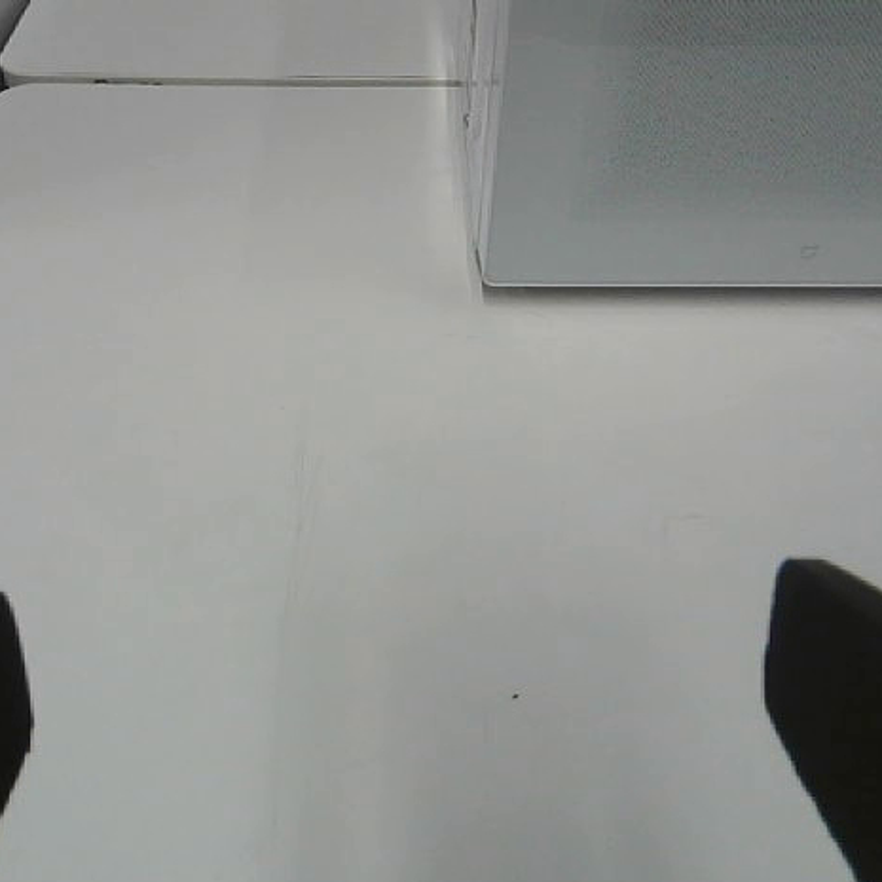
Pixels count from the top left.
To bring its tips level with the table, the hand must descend 0.241 m.
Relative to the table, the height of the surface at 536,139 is 0.109 m.
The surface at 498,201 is 0.072 m above the table.
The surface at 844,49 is 0.149 m above the table.
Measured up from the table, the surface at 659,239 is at 0.048 m.
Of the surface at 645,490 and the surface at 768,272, the surface at 768,272 is higher.
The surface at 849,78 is 0.136 m above the table.
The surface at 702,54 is 0.148 m above the table.
